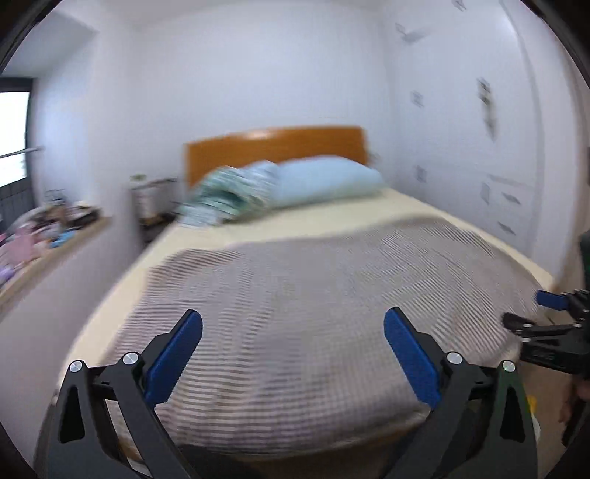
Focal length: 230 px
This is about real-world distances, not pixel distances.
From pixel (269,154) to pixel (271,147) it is 7 cm.
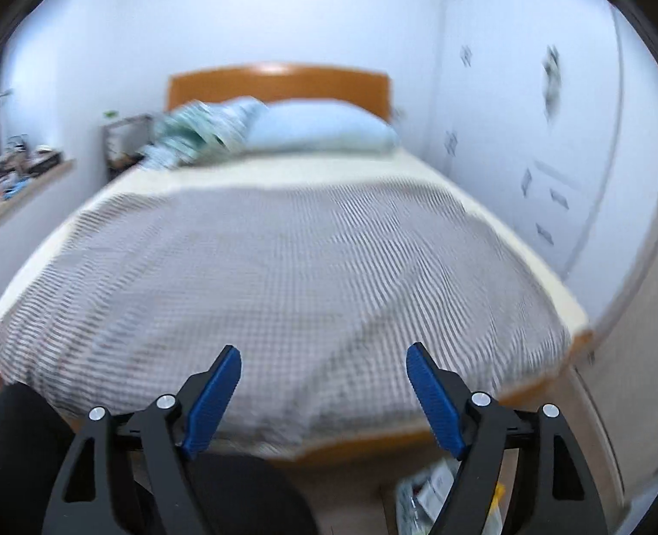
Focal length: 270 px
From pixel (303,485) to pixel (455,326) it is 56 cm.
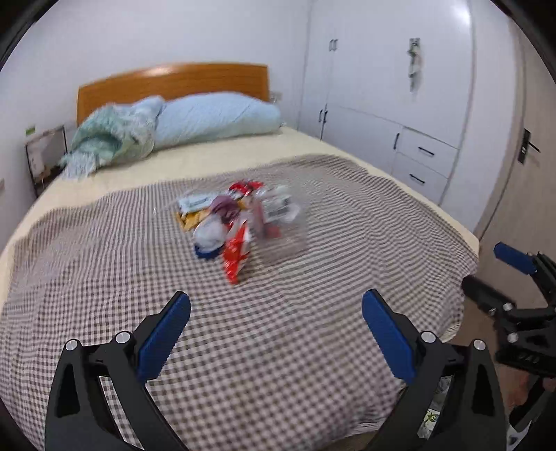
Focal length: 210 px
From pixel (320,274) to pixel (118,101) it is 186 cm.
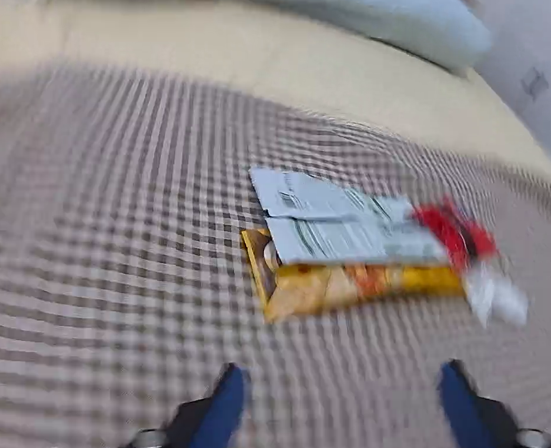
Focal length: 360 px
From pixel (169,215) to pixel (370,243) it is 16 cm.
